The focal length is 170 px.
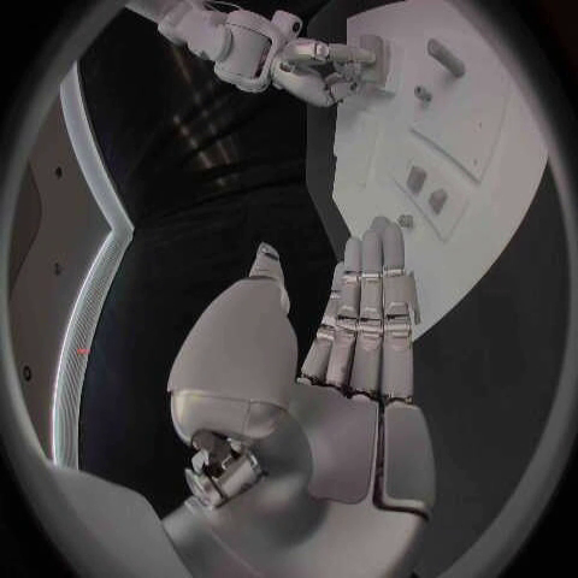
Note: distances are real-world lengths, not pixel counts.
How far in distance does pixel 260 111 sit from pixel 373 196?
4.148ft

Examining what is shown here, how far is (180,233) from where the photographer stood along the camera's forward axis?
1.233 m

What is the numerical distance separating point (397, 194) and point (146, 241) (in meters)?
1.947

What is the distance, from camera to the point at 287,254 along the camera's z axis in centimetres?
103.5

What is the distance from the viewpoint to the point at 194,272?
3.310 ft

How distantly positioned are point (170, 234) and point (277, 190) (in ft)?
3.431

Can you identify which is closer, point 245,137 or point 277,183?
point 245,137

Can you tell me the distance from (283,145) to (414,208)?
135.6 centimetres

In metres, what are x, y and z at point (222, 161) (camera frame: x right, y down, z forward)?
(-0.612, -0.926, 1.211)

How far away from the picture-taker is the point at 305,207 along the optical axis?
1246 millimetres

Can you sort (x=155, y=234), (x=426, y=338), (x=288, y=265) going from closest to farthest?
(x=426, y=338) < (x=288, y=265) < (x=155, y=234)

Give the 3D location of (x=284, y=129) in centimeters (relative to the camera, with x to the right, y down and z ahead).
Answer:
(-5.2, -104.6, 107.5)

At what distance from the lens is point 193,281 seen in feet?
3.198

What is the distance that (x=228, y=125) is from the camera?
101.2 centimetres

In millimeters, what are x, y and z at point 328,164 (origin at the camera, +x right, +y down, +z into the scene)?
(102, -285, 399)

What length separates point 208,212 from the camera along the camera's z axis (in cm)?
132.3

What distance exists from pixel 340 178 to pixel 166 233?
1602mm

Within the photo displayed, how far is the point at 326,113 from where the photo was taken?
32.7 centimetres

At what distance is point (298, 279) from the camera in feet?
3.117

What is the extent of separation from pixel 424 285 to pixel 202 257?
1.220m

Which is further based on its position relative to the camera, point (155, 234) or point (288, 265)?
point (155, 234)

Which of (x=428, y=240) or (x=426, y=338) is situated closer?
(x=428, y=240)

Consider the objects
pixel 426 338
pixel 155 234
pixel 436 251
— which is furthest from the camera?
pixel 155 234
